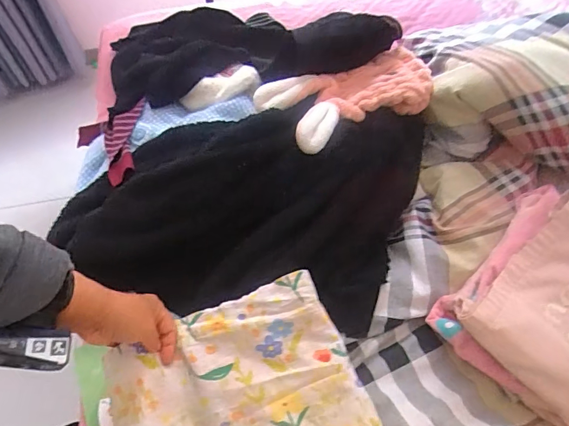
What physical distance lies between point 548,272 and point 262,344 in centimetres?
34.2

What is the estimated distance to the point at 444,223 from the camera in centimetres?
57.9

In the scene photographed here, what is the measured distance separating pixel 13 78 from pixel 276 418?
1477 mm

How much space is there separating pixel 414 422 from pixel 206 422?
0.732ft

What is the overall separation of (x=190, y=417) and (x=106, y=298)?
0.159m

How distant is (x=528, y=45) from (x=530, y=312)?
32.3 centimetres

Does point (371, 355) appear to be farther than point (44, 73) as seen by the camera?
No

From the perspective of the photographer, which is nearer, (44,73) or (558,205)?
(558,205)

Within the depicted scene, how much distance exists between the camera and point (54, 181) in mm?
1554

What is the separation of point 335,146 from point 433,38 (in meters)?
0.291

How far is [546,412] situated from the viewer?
0.465 metres

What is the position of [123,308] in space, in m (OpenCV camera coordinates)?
(-0.162, 0.096, 0.426)

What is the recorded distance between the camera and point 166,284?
0.540 m

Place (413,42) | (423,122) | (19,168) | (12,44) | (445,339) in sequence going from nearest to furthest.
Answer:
(445,339)
(423,122)
(413,42)
(12,44)
(19,168)

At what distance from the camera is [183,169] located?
53.4cm

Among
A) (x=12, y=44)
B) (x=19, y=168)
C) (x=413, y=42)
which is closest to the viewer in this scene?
(x=413, y=42)

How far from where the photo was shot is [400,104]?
596 millimetres

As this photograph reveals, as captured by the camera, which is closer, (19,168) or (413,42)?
(413,42)

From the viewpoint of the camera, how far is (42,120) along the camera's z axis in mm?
1452

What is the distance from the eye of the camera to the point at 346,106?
59.7cm

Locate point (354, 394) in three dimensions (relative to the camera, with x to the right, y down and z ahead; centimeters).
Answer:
(7.4, 19.2, 44.7)

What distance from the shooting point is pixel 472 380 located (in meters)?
0.489

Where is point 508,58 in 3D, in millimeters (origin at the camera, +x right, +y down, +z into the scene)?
(281, -194, 530)
